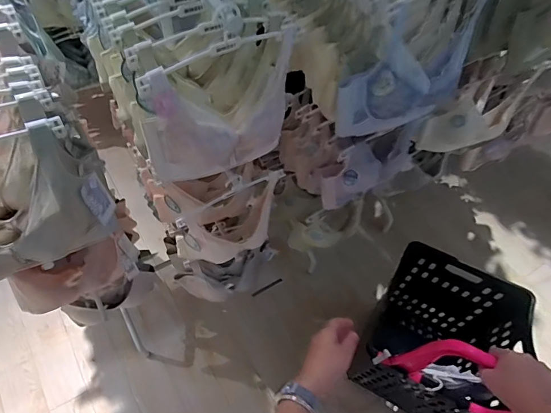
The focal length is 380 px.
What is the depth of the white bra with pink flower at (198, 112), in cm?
62.9
